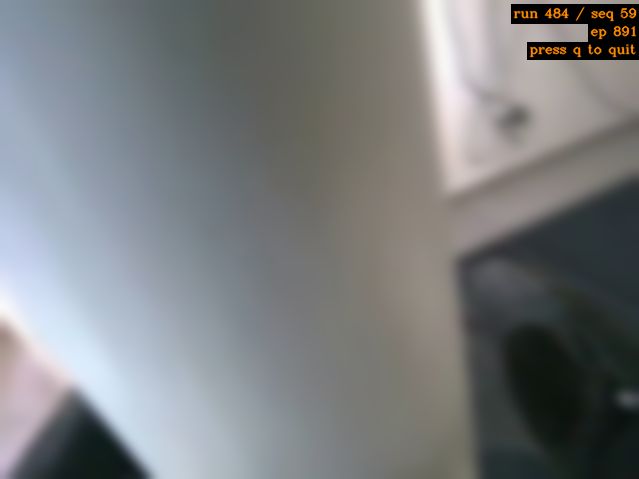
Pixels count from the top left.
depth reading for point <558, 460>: 67mm
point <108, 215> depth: 39mm
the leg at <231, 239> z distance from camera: 41mm
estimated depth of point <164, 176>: 38mm
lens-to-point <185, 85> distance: 35mm
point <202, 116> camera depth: 36mm
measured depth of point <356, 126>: 42mm
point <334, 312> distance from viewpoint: 49mm
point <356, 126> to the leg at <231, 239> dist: 17mm
